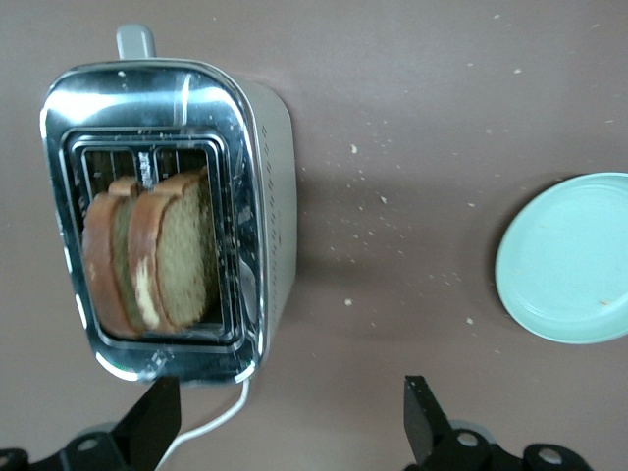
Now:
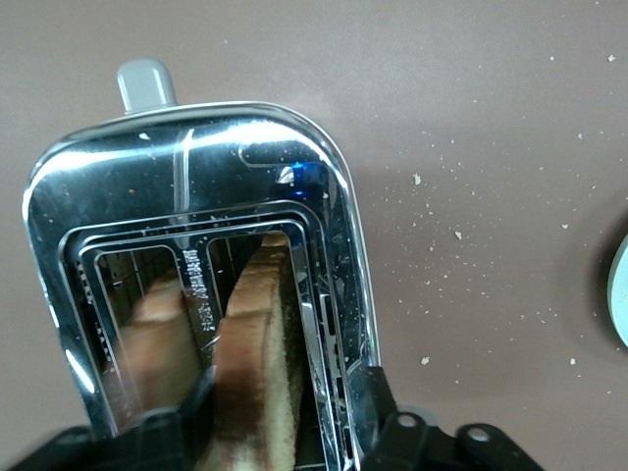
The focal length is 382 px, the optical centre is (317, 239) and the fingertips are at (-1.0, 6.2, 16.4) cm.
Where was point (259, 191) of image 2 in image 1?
[190, 119]
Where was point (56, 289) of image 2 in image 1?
[56, 169]
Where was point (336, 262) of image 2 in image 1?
[235, 174]
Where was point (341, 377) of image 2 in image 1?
[235, 254]
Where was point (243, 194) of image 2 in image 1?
[180, 120]
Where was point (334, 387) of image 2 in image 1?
[231, 263]
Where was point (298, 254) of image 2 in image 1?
[212, 166]
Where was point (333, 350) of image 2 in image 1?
[230, 235]
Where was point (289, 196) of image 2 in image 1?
[209, 125]
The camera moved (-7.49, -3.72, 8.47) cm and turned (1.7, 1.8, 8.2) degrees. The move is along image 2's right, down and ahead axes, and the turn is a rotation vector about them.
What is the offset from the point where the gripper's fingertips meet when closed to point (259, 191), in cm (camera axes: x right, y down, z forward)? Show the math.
Match in image 1: (190, 119)
Lens distortion: small
With the camera's turn undone = (190, 119) rotated by (-1.7, -1.8, -8.2) degrees = (163, 150)
Parallax in x = 163 − 259 = -96 px
Pixels from centre = 163 − 317 = -154 px
Depth = (focal length × move right − pixels from centre × move ahead) ÷ parallax = (382 × (-7.49) − (-154) × 8.47) ÷ (-96) = (-2861.18 − (-1304.38)) ÷ (-96) = -1556.8 ÷ (-96) = 16.2 cm
Right of the camera = (x − centre x) × depth ÷ focal length = (259 − 317) × 16.2 ÷ 382 = -2.5 cm
Down from the camera = (y − centre y) × depth ÷ focal length = (191 − 239) × 16.2 ÷ 382 = -2.0 cm
Offset = (right, down, depth) − fingertips = (-2.5, -2.0, 16.2) − (-1.0, 6.2, 16.4) = (-1.5, -8.2, -0.2) cm
Between the fingers? no
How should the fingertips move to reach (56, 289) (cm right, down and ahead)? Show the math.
Match in image 1: (56, 169)
Lens distortion: small
With the camera's turn undone = (56, 169) rotated by (-1.7, -1.8, -8.2) degrees = (32, 219)
Parallax in y = 219 − 289 = -70 px
Pixels from centre = 219 − 239 = -20 px
Depth = (focal length × move down − pixels from centre × move ahead) ÷ parallax = (382 × (-3.72) − (-20) × 8.47) ÷ (-70) = (-1421.04 − (-169.4)) ÷ (-70) = -1251.64 ÷ (-70) = 17.9 cm
Right of the camera ≈ -12.4 cm
Down from the camera ≈ 2.4 cm
Offset = (right, down, depth) − fingertips = (-12.4, 2.4, 17.9) − (-1.0, 6.2, 16.4) = (-11.4, -3.8, 1.5) cm
Between the fingers? no
